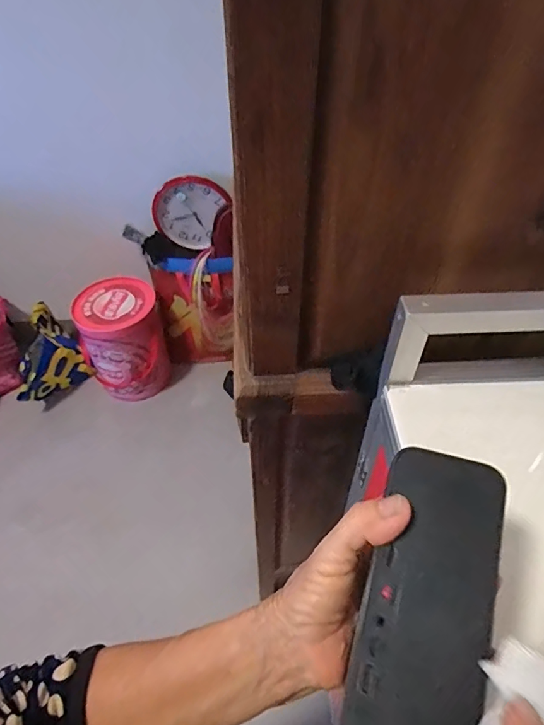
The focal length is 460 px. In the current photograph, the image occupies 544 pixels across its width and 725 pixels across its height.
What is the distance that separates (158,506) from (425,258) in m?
1.721

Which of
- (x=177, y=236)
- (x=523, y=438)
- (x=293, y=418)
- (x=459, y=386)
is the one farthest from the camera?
(x=177, y=236)

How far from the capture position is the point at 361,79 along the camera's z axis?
0.299 m

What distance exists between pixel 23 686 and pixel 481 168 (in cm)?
47.2

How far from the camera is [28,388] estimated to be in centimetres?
154.5

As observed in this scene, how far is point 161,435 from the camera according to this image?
1796 millimetres

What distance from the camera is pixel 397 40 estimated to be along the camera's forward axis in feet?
0.939

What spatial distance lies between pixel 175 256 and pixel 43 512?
1173 millimetres

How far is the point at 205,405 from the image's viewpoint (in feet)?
5.765

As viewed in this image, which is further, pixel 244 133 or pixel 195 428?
pixel 195 428

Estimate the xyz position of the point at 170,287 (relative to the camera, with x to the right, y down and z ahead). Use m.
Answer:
(-0.336, -0.248, 1.538)

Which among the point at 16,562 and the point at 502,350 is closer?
the point at 502,350

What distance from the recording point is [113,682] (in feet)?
0.900

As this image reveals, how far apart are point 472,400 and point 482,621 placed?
24.2 centimetres

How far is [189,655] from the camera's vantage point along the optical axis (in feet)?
0.892

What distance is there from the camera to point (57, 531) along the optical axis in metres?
1.870

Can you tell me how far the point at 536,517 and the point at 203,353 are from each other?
4.652 feet

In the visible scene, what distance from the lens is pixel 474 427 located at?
412 mm

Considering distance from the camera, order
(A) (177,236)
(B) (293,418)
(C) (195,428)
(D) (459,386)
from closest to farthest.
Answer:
(D) (459,386) < (B) (293,418) < (A) (177,236) < (C) (195,428)

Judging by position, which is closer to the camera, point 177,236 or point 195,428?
point 177,236

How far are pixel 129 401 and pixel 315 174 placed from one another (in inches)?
59.45

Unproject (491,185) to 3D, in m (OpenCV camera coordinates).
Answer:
(0.173, -0.140, 0.365)

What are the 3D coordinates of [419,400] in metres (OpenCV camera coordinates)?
(0.138, 0.035, 0.434)
